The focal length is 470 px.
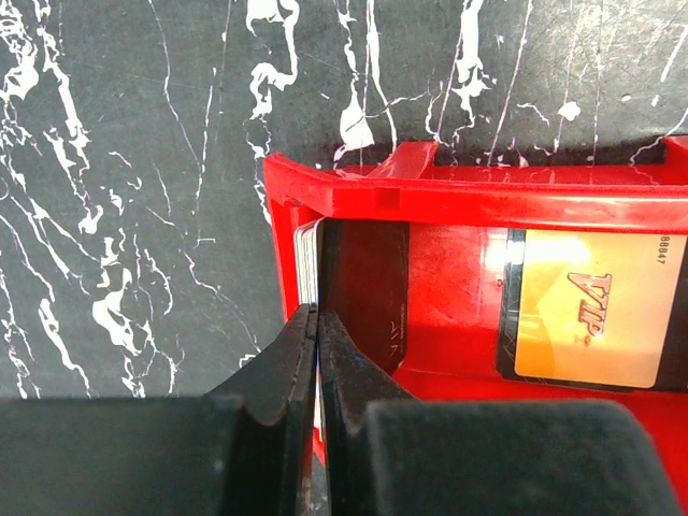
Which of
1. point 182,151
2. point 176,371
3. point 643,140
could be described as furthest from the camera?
point 176,371

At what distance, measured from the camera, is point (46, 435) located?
3.1 centimetres

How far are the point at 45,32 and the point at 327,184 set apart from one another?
185mm

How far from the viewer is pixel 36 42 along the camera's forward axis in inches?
8.48

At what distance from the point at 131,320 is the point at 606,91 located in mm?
259

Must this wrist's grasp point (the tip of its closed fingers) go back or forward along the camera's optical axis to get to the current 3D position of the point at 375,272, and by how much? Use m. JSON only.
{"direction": "forward", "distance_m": 0.032}

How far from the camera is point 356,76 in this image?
0.608ft

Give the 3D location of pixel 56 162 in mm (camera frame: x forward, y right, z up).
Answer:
(239, -153, 51)

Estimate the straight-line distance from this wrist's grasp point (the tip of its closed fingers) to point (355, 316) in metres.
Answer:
0.027

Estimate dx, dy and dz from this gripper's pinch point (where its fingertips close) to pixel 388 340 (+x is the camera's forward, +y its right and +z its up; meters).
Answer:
(0.053, 0.028, -0.016)

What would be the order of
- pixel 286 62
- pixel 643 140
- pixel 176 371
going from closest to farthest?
1. pixel 643 140
2. pixel 286 62
3. pixel 176 371

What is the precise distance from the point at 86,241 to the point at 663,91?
275 millimetres

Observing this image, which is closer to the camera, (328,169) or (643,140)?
(643,140)

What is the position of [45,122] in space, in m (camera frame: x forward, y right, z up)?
(0.231, -0.154, 0.070)

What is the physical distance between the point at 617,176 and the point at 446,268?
0.073m

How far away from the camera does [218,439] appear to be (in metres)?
0.034

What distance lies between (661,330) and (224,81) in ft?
0.675

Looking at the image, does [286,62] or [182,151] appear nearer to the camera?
[286,62]

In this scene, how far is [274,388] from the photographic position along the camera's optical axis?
8.2 cm

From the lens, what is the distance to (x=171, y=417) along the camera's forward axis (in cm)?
3.3

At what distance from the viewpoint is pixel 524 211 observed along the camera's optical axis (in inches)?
4.36

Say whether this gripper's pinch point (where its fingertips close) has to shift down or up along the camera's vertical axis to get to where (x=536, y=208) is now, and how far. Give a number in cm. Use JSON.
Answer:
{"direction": "up", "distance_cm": 3.1}

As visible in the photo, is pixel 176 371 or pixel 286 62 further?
pixel 176 371

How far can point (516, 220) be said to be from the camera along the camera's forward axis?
112mm

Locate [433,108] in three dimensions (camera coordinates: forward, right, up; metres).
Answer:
(0.182, 0.035, 0.058)

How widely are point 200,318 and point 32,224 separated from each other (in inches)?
4.53

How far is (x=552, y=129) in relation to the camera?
0.574ft
